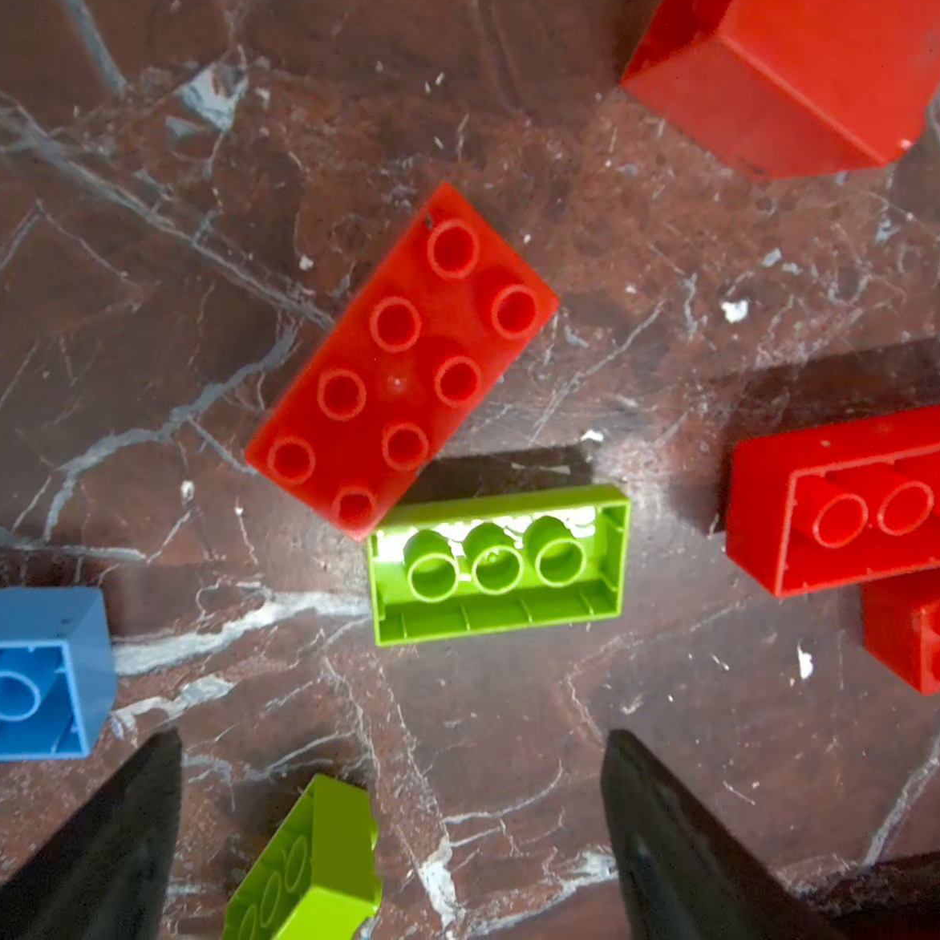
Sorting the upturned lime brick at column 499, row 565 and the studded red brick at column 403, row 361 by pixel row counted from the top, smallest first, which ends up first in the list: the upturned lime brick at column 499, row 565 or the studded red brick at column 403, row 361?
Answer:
the studded red brick
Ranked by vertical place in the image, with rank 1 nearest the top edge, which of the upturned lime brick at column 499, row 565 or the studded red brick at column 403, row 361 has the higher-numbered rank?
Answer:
the upturned lime brick
